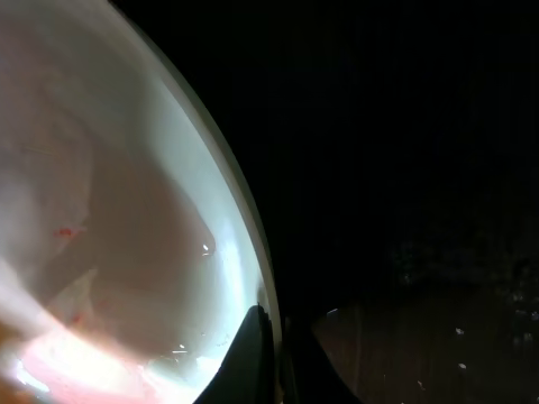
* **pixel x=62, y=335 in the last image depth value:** 13.0 cm
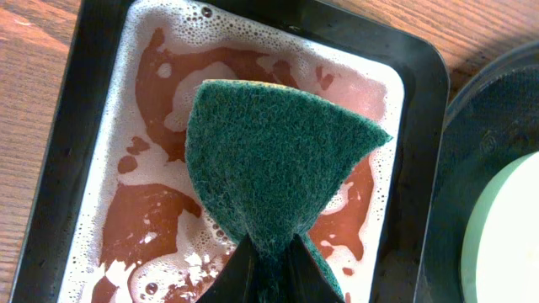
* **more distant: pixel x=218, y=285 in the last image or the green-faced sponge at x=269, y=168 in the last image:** The green-faced sponge at x=269, y=168 in the last image
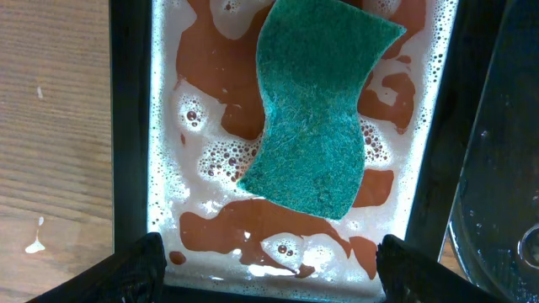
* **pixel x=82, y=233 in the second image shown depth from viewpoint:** 13.5 cm
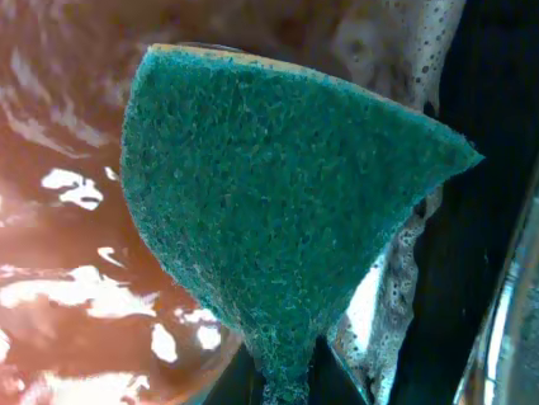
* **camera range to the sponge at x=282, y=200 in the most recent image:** 7.4 cm
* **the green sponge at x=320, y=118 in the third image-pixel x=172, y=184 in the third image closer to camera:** The green sponge at x=320, y=118 in the third image
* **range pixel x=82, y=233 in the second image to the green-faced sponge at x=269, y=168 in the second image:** 11.0 cm
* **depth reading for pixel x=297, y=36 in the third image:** 14.0 cm
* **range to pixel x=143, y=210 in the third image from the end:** 14.3 cm
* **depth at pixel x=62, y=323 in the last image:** 10.5 cm
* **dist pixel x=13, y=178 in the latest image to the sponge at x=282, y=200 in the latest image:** 6.3 cm
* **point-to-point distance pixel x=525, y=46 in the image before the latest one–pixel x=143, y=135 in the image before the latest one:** 23.8 cm
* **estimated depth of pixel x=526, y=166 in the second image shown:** 20.7 cm
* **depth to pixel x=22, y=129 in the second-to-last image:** 18.5 cm
